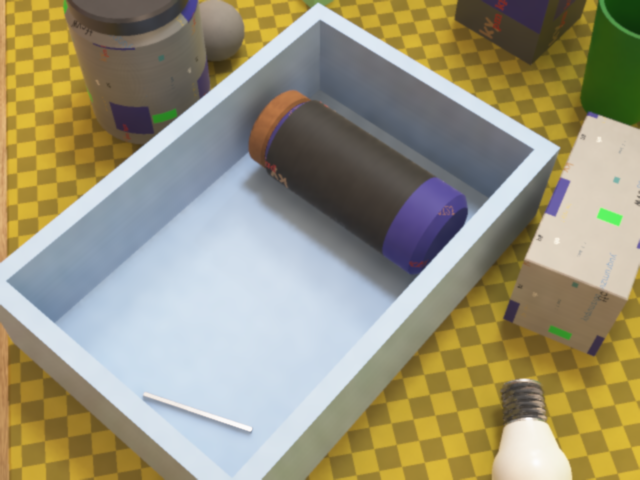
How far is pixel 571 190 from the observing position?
1.844 feet

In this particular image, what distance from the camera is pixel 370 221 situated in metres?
0.582

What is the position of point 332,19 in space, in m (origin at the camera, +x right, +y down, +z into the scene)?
(0.009, -0.153, 0.640)

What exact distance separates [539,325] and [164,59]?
0.974 ft

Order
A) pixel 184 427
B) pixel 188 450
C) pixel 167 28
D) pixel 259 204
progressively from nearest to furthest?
pixel 188 450, pixel 184 427, pixel 167 28, pixel 259 204

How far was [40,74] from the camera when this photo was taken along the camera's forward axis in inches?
28.02

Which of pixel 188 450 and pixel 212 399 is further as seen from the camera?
pixel 212 399

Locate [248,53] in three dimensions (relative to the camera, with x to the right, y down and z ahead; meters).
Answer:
(-0.056, -0.147, 0.725)

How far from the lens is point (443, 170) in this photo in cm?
66.0

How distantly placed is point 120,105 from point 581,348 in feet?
1.138

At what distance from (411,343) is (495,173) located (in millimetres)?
140

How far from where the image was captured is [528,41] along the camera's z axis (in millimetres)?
703

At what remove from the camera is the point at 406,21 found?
74.5 cm

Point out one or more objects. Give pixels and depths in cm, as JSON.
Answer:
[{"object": "ball", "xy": [221, 29], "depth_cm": 68.5}]

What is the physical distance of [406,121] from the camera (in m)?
0.652

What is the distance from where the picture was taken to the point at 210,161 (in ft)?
2.074

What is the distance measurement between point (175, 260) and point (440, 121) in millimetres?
202

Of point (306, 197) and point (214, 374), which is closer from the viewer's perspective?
point (214, 374)
